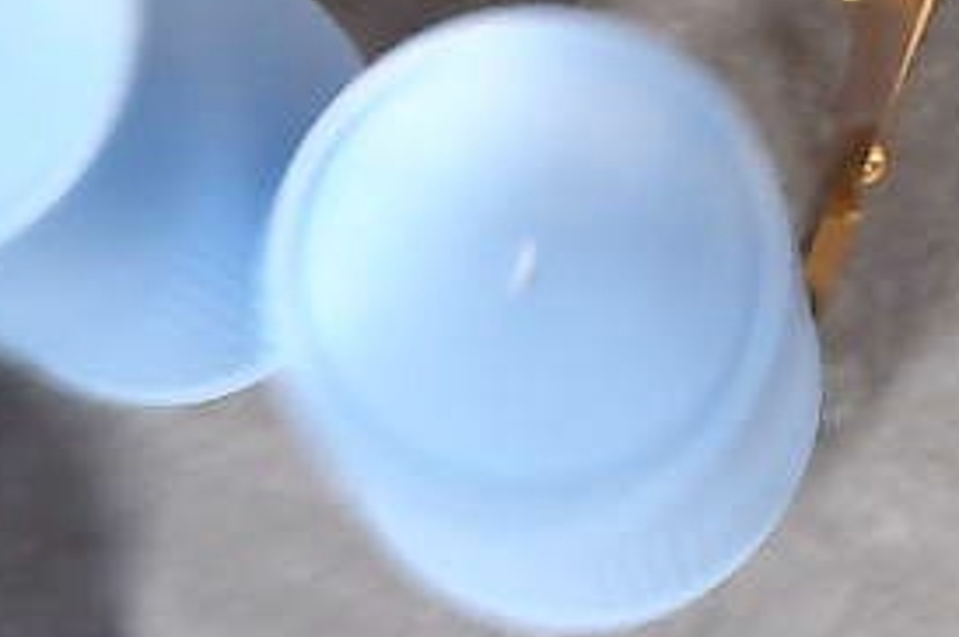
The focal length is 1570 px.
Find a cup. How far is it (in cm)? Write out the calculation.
Location: (544, 316)
Opposite edges: (469, 15), (608, 626)
Span in the image = sqrt((608 - 469)**2 + (626 - 15)**2) = 627 px
Real span ~ 7.0 cm
Distance = focal length * real span / span in the image = 1570 * 7.0 / 627 = 17.5 cm
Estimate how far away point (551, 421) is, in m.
0.165
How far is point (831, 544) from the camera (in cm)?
29.5
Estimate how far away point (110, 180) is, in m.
0.190
